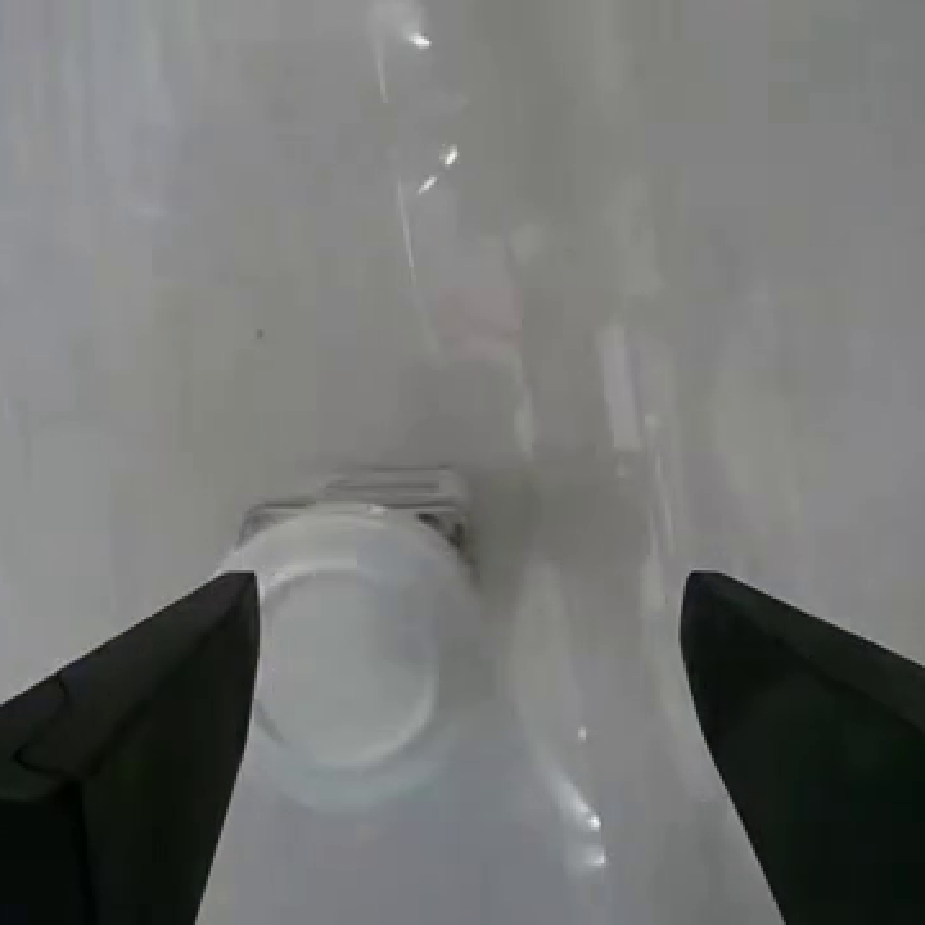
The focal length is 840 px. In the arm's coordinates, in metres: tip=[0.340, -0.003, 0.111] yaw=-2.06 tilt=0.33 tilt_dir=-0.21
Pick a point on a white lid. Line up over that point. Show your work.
White lid: at (350, 646)
Going straight down, the gripper lands at: (484, 525)
Offset right in the image ≈ -0.021 m
Offset up in the image ≈ -0.009 m
Image right, in the arm's axes = (cos(yaw), sin(yaw)) = (cos(-2.06), sin(-2.06)) = (-0.470, -0.883)
Image up, in the arm's axes = (-sin(yaw), cos(yaw)) = (0.883, -0.470)
Move = offset right × image right + offset up × image up = -0.021 × (-0.470, -0.883) + (-0.009) × (0.883, -0.470) = (0.002, 0.023) m
New position = tip + move = (0.340, -0.003) + (0.002, 0.023) = (0.342, 0.020) m
Length of the move = √(0.002² + 0.023²) = 0.023 m
Already lined up (within 0.02 m)? 0.023 ≥ 0.02, so no
